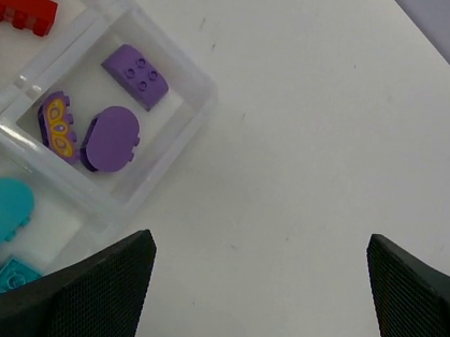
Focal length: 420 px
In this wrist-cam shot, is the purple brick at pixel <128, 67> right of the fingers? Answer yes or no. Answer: No
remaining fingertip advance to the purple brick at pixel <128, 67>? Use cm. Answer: The remaining forward travel before the fingers are even with the purple brick at pixel <128, 67> is 26.6 cm.
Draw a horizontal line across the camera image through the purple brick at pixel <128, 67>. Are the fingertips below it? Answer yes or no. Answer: Yes.
